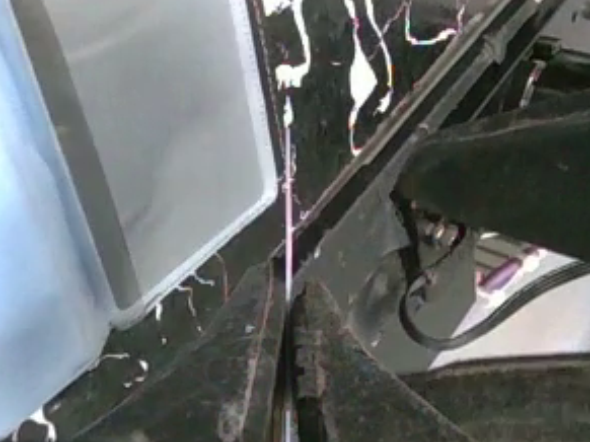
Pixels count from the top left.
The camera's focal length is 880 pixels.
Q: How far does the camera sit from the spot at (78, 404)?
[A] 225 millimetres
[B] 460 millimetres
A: [A]
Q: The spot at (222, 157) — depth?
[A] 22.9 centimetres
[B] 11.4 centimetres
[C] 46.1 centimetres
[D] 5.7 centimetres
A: [A]
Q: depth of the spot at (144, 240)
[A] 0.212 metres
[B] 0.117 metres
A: [A]
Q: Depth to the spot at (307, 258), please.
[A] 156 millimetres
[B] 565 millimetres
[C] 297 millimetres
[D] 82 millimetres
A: [C]
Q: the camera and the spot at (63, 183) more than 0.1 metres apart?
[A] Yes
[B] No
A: [A]
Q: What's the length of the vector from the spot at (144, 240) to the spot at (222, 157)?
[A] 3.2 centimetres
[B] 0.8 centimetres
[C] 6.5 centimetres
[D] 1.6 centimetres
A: [A]
